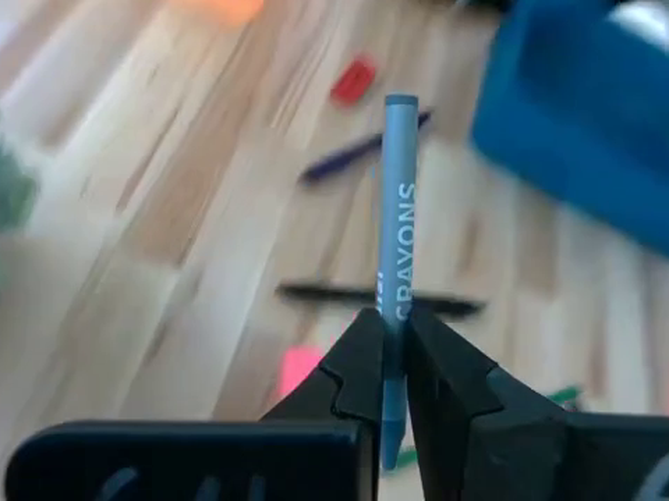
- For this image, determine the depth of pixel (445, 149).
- Roughly 37 centimeters.
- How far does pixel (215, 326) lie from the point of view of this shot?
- 26 centimeters.
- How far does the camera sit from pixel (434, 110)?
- The depth is 39 centimeters.
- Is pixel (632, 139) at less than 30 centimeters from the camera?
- No.
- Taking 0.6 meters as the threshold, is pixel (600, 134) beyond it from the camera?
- No.
